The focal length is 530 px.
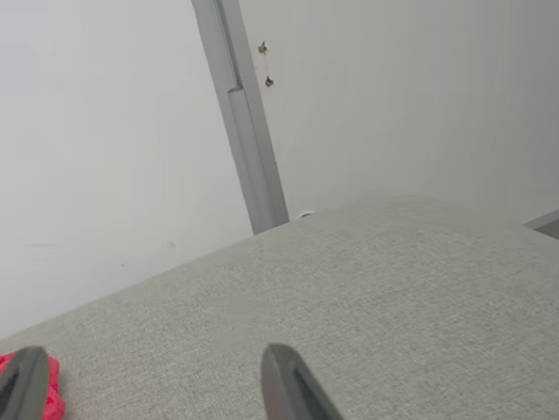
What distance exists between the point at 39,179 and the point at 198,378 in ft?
1.155

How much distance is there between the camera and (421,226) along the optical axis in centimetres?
44.6

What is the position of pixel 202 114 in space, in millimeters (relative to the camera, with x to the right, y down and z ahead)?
(-89, -110, 621)

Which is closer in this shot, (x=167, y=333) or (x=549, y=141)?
(x=167, y=333)

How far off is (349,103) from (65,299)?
44.3cm

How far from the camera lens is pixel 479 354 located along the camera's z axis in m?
0.299

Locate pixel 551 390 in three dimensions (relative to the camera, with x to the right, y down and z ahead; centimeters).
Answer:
(12.3, 8.5, 27.2)

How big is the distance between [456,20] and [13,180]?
602 mm

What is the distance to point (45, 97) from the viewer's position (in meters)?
0.532

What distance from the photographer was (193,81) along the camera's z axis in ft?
1.988

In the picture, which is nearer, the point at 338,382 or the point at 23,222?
the point at 338,382

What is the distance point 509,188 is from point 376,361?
0.691 metres

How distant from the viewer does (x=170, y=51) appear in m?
0.586

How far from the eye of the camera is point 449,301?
0.346m

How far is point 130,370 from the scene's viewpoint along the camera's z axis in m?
0.323

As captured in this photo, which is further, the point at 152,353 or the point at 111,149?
the point at 111,149

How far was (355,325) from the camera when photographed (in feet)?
1.101

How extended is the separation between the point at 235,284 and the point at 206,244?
264 mm

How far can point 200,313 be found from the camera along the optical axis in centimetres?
37.3

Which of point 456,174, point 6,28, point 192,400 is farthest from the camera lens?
point 456,174

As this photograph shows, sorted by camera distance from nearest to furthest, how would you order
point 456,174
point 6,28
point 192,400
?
point 192,400
point 6,28
point 456,174

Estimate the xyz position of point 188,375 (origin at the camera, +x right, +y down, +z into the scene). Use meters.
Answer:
(-0.053, 0.101, 0.311)

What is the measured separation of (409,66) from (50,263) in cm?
52.8
